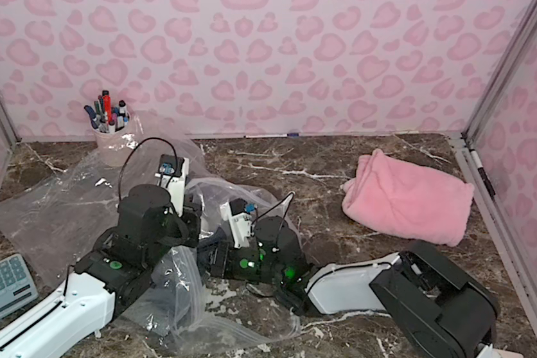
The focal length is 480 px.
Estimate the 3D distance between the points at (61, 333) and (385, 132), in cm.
101.9
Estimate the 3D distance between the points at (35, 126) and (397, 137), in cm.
94.4
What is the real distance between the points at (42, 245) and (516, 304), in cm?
97.1
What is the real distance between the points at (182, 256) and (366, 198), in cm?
45.9
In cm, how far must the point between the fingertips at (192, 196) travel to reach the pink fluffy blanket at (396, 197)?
49.2
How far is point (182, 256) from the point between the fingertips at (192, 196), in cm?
10.6
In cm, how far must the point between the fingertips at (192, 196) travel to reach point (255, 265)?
16.0
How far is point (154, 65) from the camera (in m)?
1.112
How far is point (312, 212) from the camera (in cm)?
108.9
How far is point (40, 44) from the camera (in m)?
1.067
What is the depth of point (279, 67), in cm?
112.4
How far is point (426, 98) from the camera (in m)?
1.190
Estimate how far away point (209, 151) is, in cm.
121.3
